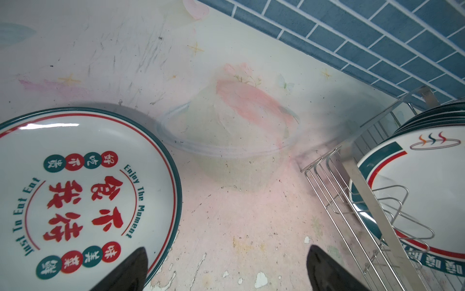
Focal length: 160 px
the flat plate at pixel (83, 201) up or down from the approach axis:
down
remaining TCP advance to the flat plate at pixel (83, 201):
8.1 centimetres
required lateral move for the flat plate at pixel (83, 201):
left
